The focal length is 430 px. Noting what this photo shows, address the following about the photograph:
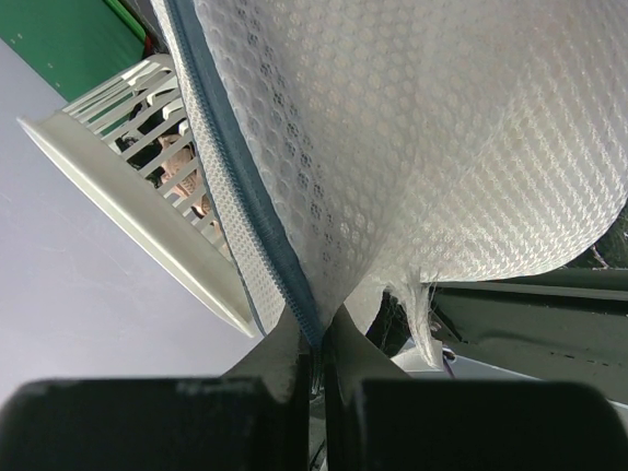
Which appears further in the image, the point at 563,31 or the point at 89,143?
the point at 89,143

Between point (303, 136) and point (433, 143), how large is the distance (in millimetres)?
44

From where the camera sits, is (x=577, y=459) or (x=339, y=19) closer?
(x=577, y=459)

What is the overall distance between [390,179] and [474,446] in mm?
90

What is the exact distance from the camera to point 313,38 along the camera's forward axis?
0.340 ft

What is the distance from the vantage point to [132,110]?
1.553ft

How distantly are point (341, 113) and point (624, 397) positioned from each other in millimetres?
382

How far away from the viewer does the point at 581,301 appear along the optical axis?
0.980 ft

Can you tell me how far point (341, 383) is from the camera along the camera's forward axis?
73 millimetres

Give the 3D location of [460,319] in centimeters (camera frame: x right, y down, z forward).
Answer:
(15.9, 9.2, 45.9)

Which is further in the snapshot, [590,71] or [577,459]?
[590,71]

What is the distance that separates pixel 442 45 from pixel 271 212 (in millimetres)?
71

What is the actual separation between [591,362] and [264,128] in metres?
0.363

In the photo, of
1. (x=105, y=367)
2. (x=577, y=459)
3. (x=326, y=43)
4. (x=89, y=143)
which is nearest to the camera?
(x=577, y=459)

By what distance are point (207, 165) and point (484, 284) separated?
26.7 cm

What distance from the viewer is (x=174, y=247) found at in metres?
0.355

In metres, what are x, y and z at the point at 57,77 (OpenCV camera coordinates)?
(-0.390, -0.241, 0.661)

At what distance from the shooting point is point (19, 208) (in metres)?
0.679

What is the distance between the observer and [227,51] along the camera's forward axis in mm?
90

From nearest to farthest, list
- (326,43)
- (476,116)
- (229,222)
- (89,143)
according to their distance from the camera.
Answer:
(326,43) → (476,116) → (229,222) → (89,143)

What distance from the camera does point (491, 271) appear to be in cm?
15.4

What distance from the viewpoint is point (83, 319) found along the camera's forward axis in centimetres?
70.2

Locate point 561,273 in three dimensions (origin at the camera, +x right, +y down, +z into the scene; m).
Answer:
(0.173, 0.027, 0.293)
